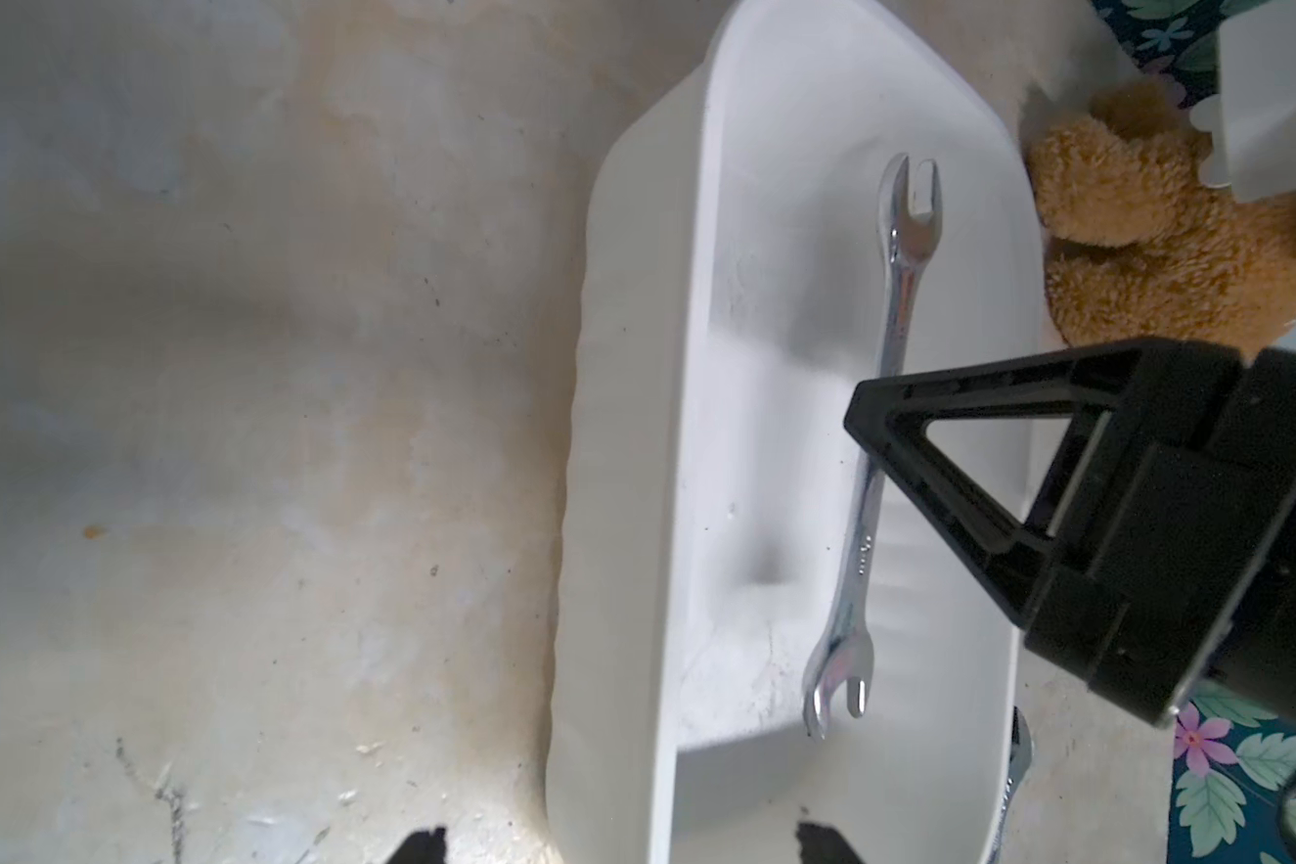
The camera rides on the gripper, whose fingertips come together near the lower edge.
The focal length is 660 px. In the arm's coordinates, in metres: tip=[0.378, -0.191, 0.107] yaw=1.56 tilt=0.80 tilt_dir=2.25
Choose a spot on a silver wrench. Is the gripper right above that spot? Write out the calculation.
Silver wrench: pixel (843, 654)
Where the gripper would land: (422, 699)
Error right in the picture ≈ 0.134 m
Error up in the picture ≈ -0.004 m
Picture right, in the arm's axes = (cos(yaw), sin(yaw)) = (cos(1.56), sin(1.56)) = (0.011, 1.000)
Picture up, in the arm's axes = (-sin(yaw), cos(yaw)) = (-1.000, 0.011)
Move = error right × picture right + error up × picture up = 0.134 × (0.011, 1.000) + (-0.004) × (-1.000, 0.011) = (0.005, 0.134) m
Goal = tip + move = (0.378, -0.191) + (0.005, 0.134) = (0.383, -0.057) m
Distance to move = √(0.005² + 0.134²) = 0.134 m
Lined up (within 0.02 m)? 0.134 ≥ 0.02, so no
